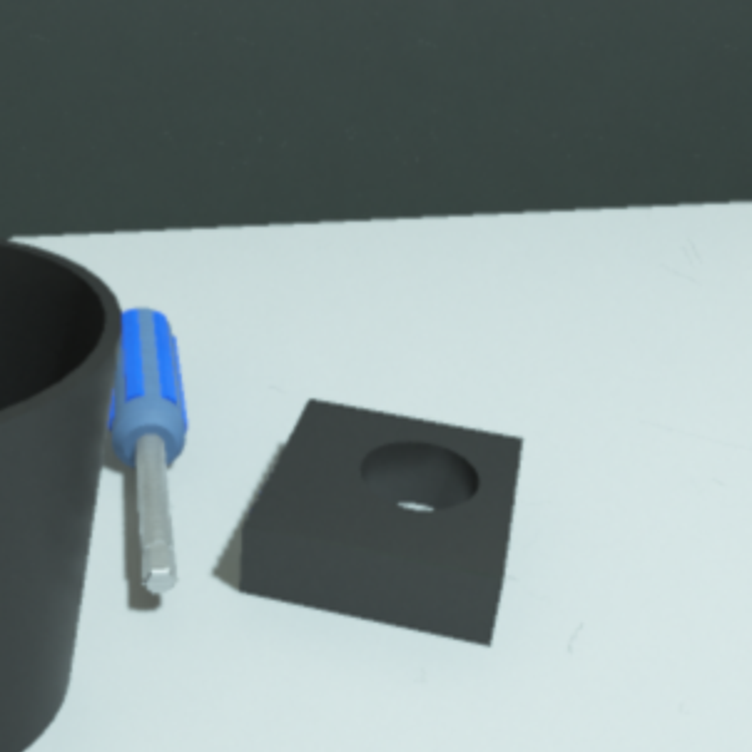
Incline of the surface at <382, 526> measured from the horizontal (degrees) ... 0 deg
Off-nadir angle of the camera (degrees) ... 61 deg
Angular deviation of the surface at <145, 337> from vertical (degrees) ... 83 deg
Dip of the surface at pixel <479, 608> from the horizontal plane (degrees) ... 90 deg
